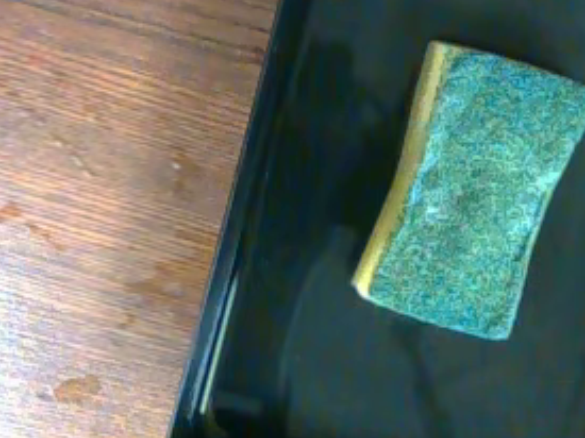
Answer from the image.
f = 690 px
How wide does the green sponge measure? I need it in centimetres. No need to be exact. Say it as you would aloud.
Five centimetres

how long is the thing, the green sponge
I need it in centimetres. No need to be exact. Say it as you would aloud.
Nine centimetres

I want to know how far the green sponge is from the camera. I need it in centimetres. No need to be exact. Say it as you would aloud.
Twenty-three centimetres

